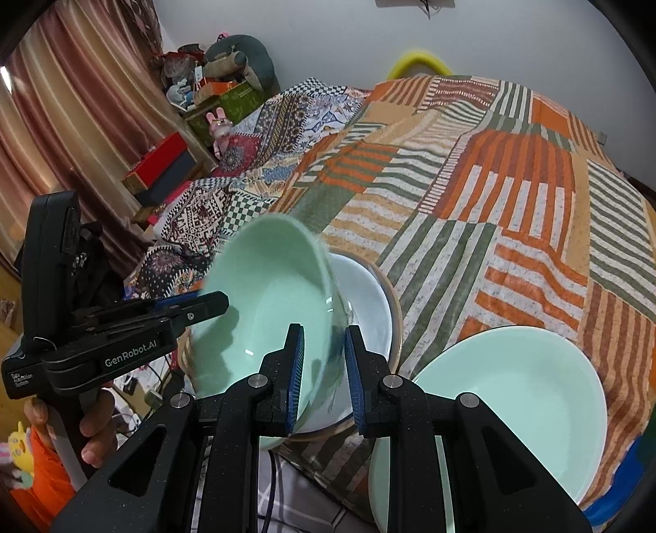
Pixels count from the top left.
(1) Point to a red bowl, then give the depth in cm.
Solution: red bowl not visible
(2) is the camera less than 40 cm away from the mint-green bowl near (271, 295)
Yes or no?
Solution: yes
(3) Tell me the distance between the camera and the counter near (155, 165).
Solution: not in this picture
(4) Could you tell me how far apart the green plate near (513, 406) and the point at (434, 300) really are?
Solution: 11.3 cm
